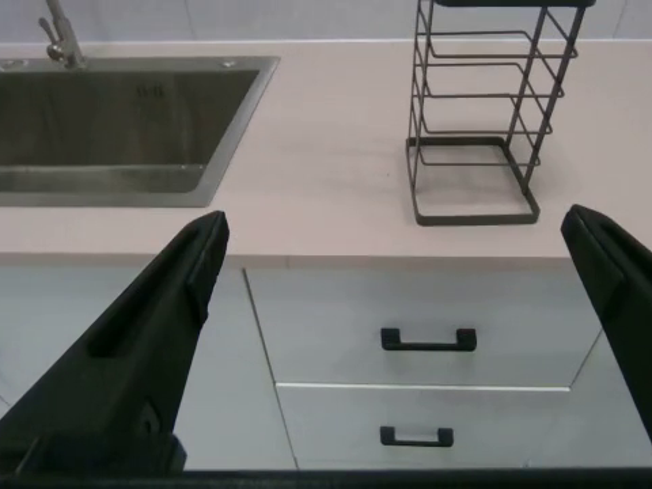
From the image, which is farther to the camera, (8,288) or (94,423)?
(8,288)

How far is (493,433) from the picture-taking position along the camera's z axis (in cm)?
61.4

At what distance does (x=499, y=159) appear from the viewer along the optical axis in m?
0.479

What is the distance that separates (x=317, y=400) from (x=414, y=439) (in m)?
0.161

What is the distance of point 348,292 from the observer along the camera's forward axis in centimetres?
43.4

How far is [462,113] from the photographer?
0.579m

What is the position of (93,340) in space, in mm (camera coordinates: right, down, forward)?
(-43, 18, 85)

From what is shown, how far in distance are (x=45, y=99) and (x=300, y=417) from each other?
0.695m

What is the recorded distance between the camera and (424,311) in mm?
447

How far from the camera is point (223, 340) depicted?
1.661 ft

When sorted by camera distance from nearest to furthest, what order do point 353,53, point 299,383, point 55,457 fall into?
point 55,457 < point 299,383 < point 353,53

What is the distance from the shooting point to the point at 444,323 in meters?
0.458

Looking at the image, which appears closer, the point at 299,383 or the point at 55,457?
the point at 55,457

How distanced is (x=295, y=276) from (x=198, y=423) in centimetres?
35.9

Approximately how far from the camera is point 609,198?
0.420 meters

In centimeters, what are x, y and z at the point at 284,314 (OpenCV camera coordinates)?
(-4.3, 7.3, 46.5)

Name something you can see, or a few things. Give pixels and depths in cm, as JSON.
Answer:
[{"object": "rack", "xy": [478, 136], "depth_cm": 52.8}]

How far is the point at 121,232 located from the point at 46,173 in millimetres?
548
